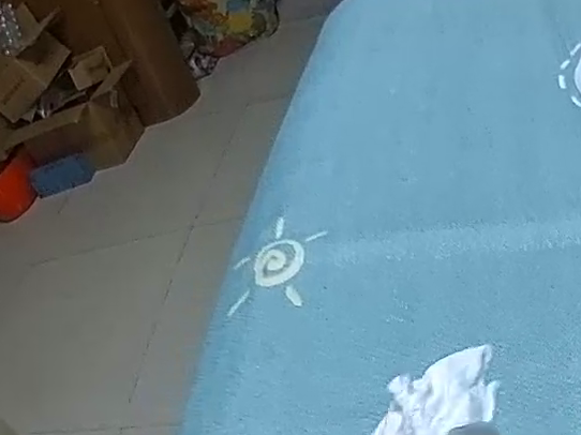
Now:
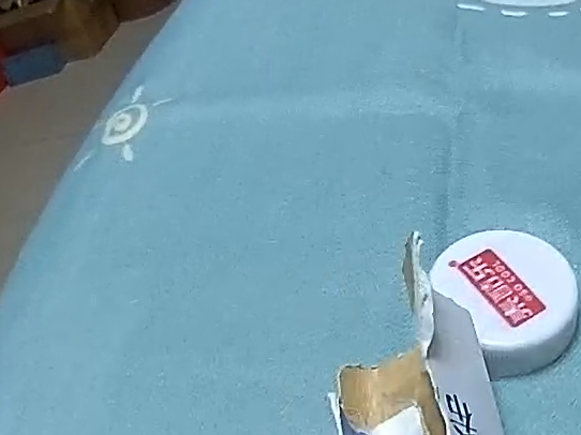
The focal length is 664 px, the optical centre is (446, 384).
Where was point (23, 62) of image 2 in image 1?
[51, 173]
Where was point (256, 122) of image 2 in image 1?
[434, 259]
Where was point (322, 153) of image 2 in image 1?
[520, 292]
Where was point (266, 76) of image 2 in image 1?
[425, 205]
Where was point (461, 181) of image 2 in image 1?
out of view
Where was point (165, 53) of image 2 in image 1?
[295, 179]
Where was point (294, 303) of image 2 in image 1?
out of view
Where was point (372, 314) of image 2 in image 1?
out of view
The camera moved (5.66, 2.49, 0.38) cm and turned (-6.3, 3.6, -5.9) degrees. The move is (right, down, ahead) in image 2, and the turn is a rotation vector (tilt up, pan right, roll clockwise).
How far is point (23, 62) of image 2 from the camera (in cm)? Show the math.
In image 1: (51, 173)
Lens distortion: too large to triangulate
Estimated depth ≈ 160.6 cm
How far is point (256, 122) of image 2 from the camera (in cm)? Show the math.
In image 1: (434, 259)
Lens distortion: too large to triangulate
Estimated depth ≈ 22.1 cm
